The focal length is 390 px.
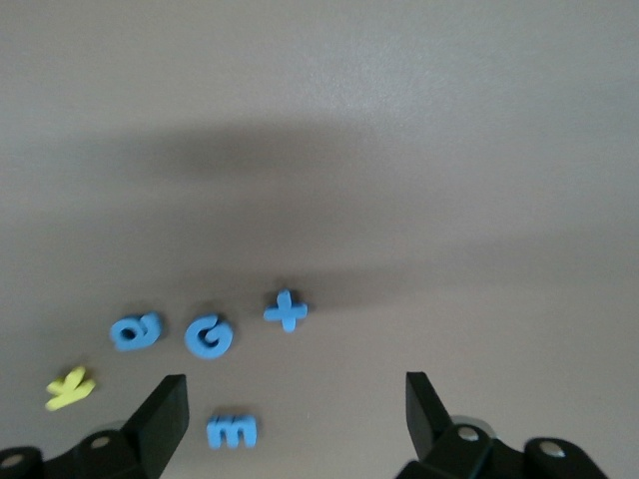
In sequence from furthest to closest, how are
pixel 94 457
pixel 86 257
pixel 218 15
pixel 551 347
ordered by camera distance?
1. pixel 551 347
2. pixel 86 257
3. pixel 218 15
4. pixel 94 457

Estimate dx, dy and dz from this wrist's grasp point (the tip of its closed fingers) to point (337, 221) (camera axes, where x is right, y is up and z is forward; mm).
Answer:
(22, 73, 93)

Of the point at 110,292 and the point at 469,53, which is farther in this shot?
the point at 110,292

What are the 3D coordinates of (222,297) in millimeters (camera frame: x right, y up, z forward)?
(-70, -40, 272)

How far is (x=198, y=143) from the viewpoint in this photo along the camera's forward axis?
24.1cm

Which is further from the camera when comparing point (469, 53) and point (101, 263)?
point (101, 263)

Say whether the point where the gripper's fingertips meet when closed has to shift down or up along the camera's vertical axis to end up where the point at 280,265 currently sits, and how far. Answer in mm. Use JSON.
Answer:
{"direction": "up", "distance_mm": 43}

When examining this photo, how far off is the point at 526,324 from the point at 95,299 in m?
0.310

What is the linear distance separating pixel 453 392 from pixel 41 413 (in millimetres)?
320

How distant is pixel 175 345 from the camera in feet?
0.927

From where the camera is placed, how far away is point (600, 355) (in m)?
0.288

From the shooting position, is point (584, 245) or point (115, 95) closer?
point (115, 95)

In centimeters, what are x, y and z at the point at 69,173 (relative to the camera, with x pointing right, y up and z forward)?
(-16.1, 4.3, 24.5)

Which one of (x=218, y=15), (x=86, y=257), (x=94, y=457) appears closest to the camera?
(x=94, y=457)

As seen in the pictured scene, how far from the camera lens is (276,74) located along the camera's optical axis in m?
0.229

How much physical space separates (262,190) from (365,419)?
7.72 inches

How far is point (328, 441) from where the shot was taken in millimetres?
309

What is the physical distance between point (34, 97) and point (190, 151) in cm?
9.6

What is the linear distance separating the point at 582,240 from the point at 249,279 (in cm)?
23.0

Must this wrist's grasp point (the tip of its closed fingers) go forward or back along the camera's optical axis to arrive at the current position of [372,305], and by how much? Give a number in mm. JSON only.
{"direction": "forward", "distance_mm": 111}

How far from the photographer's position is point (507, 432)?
0.309 meters

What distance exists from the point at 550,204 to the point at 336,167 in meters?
0.144

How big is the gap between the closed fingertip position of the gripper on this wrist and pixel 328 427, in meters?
0.168

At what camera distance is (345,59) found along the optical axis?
227 millimetres

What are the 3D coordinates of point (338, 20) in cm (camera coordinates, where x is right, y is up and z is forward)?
(1.0, 12.7, 22.1)

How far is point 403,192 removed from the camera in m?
0.251

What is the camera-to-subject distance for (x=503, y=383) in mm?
295
